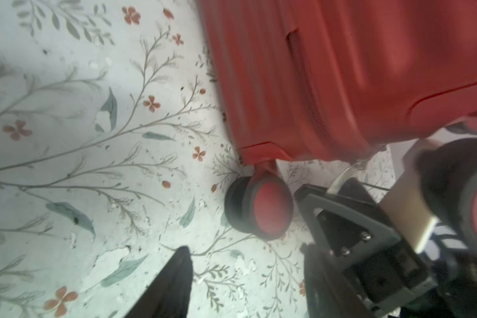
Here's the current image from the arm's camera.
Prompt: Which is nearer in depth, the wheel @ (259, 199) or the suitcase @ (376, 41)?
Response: The suitcase, it seems.

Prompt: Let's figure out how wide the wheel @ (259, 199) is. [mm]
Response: Best guess: 72 millimetres.

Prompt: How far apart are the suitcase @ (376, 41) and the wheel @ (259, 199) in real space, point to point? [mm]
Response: About 152 millimetres.

